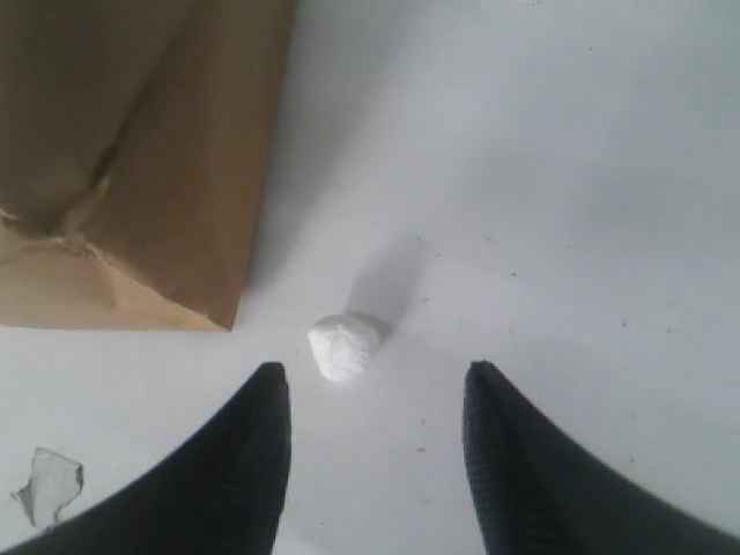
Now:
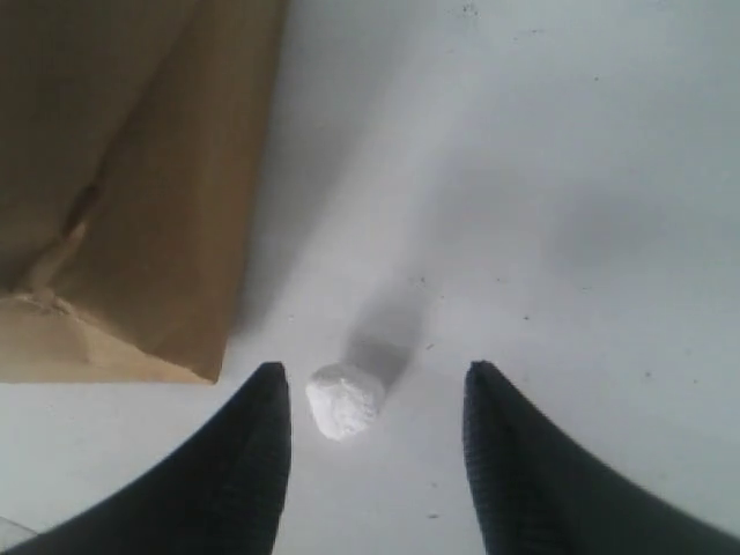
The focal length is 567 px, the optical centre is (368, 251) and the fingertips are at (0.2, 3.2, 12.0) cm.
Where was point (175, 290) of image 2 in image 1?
[190, 243]
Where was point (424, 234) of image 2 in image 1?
[424, 200]
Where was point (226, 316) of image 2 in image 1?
[238, 270]
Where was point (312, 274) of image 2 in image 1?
[319, 235]
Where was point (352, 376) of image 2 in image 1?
[350, 323]
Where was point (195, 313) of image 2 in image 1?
[209, 266]
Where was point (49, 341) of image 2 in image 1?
[81, 284]
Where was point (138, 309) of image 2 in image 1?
[157, 258]
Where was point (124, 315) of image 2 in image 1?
[145, 262]
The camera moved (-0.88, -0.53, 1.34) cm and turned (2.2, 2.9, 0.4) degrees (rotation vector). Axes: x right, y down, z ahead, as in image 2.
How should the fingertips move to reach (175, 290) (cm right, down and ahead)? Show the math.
In image 1: (190, 243)
Lens distortion: small
Corrected for the turn = (190, 243) rotated by (-2.2, -2.9, -0.4) degrees = (158, 266)
Shift in y = 266 - 290 = -24 px
Pixels from centre = 266 - 251 = 15 px
Depth = (focal length * move down - pixels from centre * move ahead) / shift = (567 * (-0.53) - 15 * 1.34) / (-24) = (-300.51 - 20.1) / (-24) = -320.61 / (-24) = 13.4 cm
Right of the camera = (x - centre x) * depth / focal length = (175 - 368) * 13.4 / 567 = -4.6 cm
Down from the camera = (y - centre y) * depth / focal length = (290 - 251) * 13.4 / 567 = 0.9 cm
Offset = (right, down, depth) - fingertips = (-4.6, 0.9, 13.4) - (0.2, 3.2, 12.0) = (-4.8, -2.3, 1.4) cm
Between the fingers? no
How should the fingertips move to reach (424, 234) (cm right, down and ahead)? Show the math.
In image 1: (424, 200)
Lens distortion: small
Corrected for the turn = (424, 200) rotated by (-2.2, -2.9, -0.4) degrees = (395, 222)
Shift in x = 395 - 424 = -29 px
Pixels from centre = 395 - 368 = 27 px
Depth = (focal length * move right - pixels from centre * move ahead) / shift = (567 * (-0.88) - 27 * 1.34) / (-29) = (-498.96 - 36.18) / (-29) = -535.14 / (-29) = 18.5 cm
Right of the camera = (x - centre x) * depth / focal length = (424 - 368) * 18.5 / 567 = 1.8 cm
Down from the camera = (y - centre y) * depth / focal length = (234 - 251) * 18.5 / 567 = -0.6 cm
Offset = (right, down, depth) - fingertips = (1.8, -0.6, 18.5) - (0.2, 3.2, 12.0) = (1.6, -3.8, 6.5) cm
Between the fingers? no
